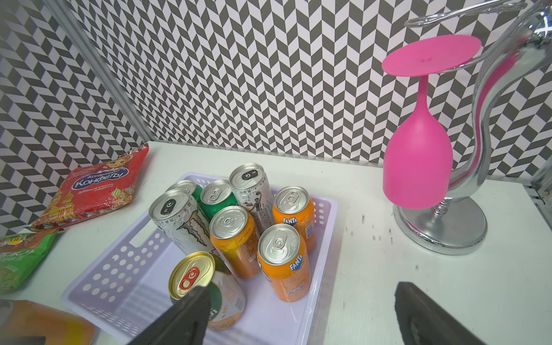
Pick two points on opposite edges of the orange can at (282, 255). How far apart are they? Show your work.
True size ≈ 11.8 cm
Edges: (277, 224), (290, 302)
Size in pixels = √((290 - 277)² + (302 - 224)²) = 79 px
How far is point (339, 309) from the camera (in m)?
0.29
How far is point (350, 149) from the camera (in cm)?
51.3
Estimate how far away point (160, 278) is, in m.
0.35
